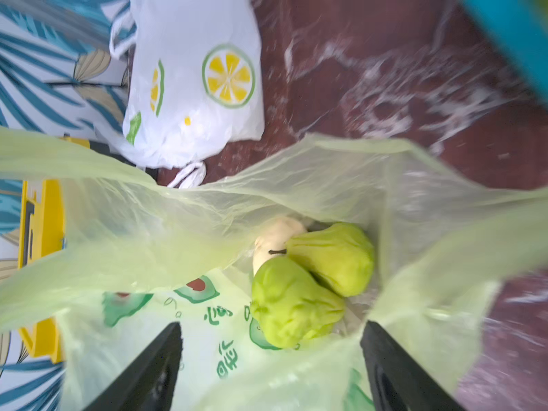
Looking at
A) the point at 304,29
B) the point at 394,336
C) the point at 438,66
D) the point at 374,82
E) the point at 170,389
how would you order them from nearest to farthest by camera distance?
the point at 170,389 < the point at 394,336 < the point at 438,66 < the point at 374,82 < the point at 304,29

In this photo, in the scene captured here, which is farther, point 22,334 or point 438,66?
point 22,334

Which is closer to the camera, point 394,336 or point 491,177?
point 394,336

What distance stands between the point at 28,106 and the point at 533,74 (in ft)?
2.538

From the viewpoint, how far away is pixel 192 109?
0.306 metres

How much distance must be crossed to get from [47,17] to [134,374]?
765mm

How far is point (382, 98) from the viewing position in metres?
0.262

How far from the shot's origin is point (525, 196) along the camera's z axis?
0.194 metres

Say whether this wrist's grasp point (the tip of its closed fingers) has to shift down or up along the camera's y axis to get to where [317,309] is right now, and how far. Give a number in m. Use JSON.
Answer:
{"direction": "down", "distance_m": 0.033}

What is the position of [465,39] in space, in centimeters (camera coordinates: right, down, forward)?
(18.4, -14.9, 22.3)

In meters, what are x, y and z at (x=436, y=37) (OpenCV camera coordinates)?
(0.165, -0.159, 0.235)

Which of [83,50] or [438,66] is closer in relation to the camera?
[438,66]

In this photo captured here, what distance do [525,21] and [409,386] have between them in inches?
7.20

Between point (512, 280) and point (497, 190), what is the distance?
0.074m

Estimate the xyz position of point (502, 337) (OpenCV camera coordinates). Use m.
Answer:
(0.202, 0.109, 0.209)

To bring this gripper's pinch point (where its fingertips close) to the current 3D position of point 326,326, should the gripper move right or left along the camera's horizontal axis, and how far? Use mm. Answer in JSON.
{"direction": "right", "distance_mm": 49}

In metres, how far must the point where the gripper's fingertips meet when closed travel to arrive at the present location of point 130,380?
0.050

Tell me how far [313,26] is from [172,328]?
0.358m

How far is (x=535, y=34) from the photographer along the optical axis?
125 mm

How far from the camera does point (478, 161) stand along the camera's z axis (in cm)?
21.8

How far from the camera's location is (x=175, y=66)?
0.300m

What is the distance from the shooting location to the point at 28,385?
509 mm

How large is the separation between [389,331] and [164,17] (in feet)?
1.280

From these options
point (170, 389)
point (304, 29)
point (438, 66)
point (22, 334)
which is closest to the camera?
point (170, 389)

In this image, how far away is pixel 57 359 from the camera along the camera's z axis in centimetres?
38.9

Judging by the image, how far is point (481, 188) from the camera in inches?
8.51

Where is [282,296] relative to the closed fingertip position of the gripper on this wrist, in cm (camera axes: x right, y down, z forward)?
(0.8, 2.1, 9.8)
